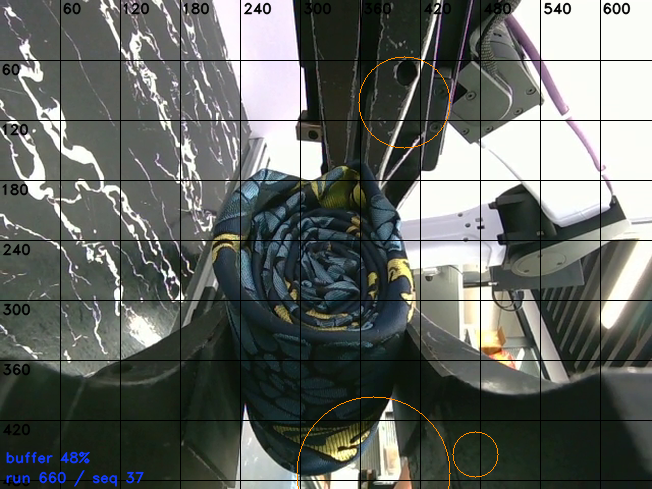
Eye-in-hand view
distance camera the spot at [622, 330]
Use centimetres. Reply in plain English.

From the lens, the spot at [622, 330] is about 291.2 centimetres away.

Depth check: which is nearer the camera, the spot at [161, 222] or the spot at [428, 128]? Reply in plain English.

When the spot at [161, 222] and the spot at [428, 128] are compared by distance to the camera, the closer is the spot at [428, 128].

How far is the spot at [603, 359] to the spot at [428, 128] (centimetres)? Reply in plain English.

The distance from the spot at [603, 359] to the spot at [428, 128] is 379.9 centimetres.

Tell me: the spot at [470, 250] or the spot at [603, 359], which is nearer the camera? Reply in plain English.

Of the spot at [470, 250] and the spot at [603, 359], the camera is closer to the spot at [470, 250].

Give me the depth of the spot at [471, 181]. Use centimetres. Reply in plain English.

In this image, the depth of the spot at [471, 181] is roughly 72.4 centimetres.

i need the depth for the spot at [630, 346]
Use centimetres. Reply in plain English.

The estimated depth of the spot at [630, 346] from the camera is 283.5 centimetres.

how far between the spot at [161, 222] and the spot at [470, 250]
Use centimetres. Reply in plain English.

The straight-line distance between the spot at [161, 222] and the spot at [470, 250] is 32.8 centimetres.

